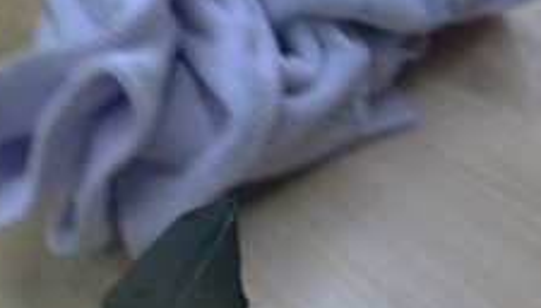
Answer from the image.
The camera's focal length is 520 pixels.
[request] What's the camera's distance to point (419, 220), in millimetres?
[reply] 197 mm.
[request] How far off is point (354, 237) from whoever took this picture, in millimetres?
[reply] 199 mm.
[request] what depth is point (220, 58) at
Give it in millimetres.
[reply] 200 mm.
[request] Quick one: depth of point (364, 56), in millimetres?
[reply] 224 mm.
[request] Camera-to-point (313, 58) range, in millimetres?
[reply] 222 mm.
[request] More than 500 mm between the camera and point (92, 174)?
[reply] No.
